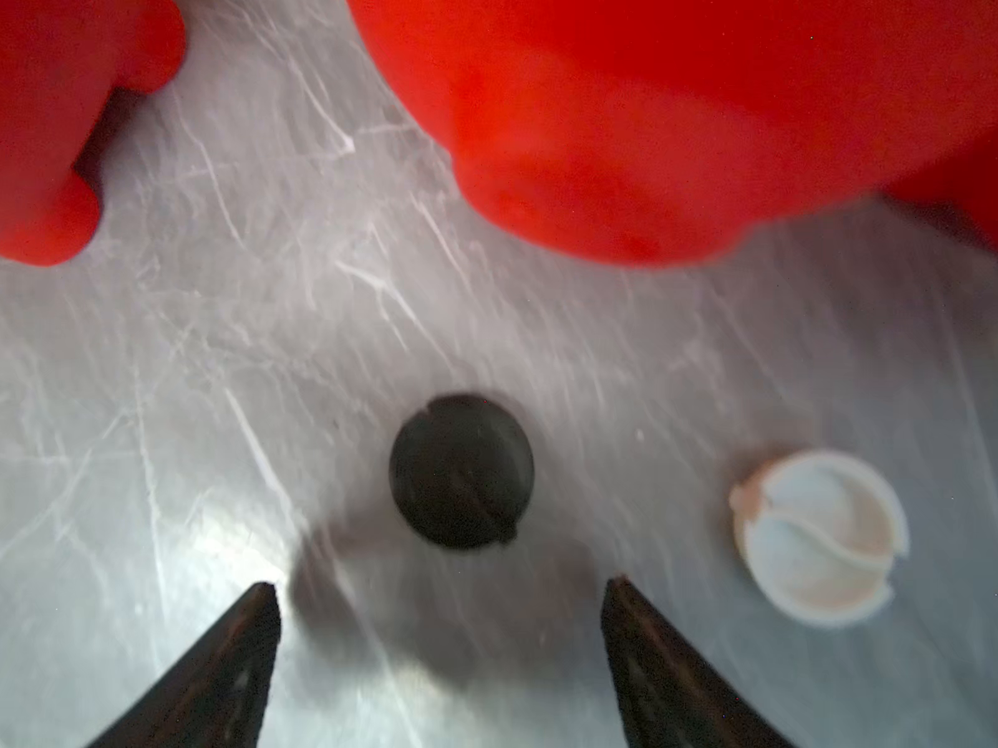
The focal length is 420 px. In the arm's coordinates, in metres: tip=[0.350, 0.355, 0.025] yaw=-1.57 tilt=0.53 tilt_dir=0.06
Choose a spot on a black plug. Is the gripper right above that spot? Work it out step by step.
Black plug: pixel (460, 471)
Going straight down, the gripper lands at: (445, 587)
Offset right in the image ~ 0.004 m
Offset up in the image ~ 0.028 m
Image right, in the arm's axes = (cos(yaw), sin(yaw)) = (cos(-1.57), sin(-1.57)) = (0.001, -1.000)
Image up, in the arm's axes = (-sin(yaw), cos(yaw)) = (1.000, 0.001)
Move = offset right * image right + offset up * image up = 0.004 * (0.001, -1.000) + 0.028 * (1.000, 0.001) = (0.028, -0.004) m
Target = tip + move = (0.350, 0.355) + (0.028, -0.004) = (0.378, 0.351) m
Length of the move = sqrt(0.028**2 + (-0.004)**2) = 0.028 m
Lined up (within 0.02 m)? 0.028 >= 0.02, so no
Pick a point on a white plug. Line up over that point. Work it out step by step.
White plug: pixel (820, 538)
Going straight down, the gripper lands at: (445, 587)
Offset right in the image ~ 0.085 m
Offset up in the image ~ 0.015 m
Image right, in the arm's axes = (cos(yaw), sin(yaw)) = (cos(-1.57), sin(-1.57)) = (0.001, -1.000)
Image up, in the arm's axes = (-sin(yaw), cos(yaw)) = (1.000, 0.001)
Move = offset right * image right + offset up * image up = 0.085 * (0.001, -1.000) + 0.015 * (1.000, 0.001) = (0.015, -0.085) m
Target = tip + move = (0.350, 0.355) + (0.015, -0.085) = (0.365, 0.270) m
Length of the move = sqrt(0.015**2 + (-0.085)**2) = 0.086 m
Lined up before the move (within 0.02 m)? 0.086 >= 0.02, so no
